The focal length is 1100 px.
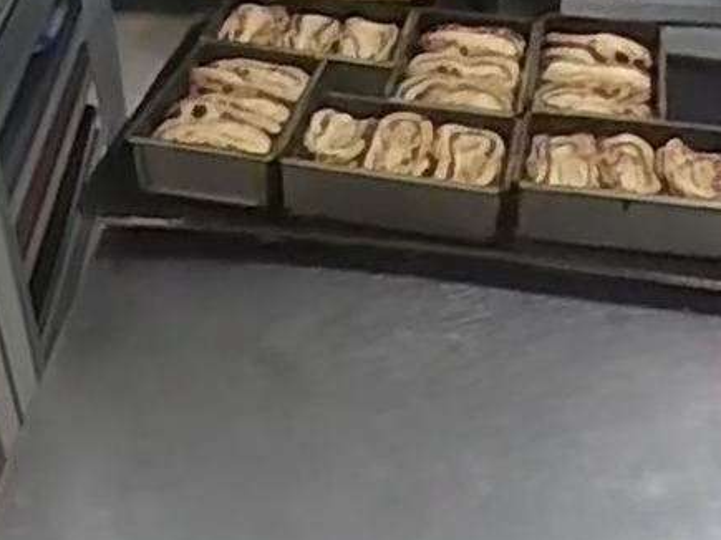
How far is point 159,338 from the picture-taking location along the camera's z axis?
2.801 feet

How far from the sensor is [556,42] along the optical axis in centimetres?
110.3

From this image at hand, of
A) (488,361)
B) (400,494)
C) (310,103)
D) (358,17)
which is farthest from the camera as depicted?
(358,17)

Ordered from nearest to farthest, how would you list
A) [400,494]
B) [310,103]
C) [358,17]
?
1. [400,494]
2. [310,103]
3. [358,17]

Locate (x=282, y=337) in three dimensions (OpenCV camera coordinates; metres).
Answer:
(-0.060, 0.052, 0.850)

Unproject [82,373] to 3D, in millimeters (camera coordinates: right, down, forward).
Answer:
(-206, 77, 824)

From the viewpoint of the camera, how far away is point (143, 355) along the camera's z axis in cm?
83.9

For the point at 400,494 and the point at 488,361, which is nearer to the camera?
the point at 400,494

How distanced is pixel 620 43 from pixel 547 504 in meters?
0.552

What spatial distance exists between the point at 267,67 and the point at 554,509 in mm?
521

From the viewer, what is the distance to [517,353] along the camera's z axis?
0.821m

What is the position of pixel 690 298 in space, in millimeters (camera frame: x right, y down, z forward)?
(264, 23, 866)

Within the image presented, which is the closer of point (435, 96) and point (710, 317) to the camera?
point (710, 317)

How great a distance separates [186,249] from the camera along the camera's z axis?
0.910m

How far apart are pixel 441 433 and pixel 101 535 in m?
0.235

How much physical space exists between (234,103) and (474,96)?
221mm

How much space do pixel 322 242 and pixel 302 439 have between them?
20.4 cm

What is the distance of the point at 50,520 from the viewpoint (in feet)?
2.339

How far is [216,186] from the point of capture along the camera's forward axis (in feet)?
3.074

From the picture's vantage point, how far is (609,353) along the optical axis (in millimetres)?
822

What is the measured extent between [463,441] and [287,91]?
0.412m

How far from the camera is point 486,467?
0.739m

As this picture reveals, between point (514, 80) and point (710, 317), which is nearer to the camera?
point (710, 317)
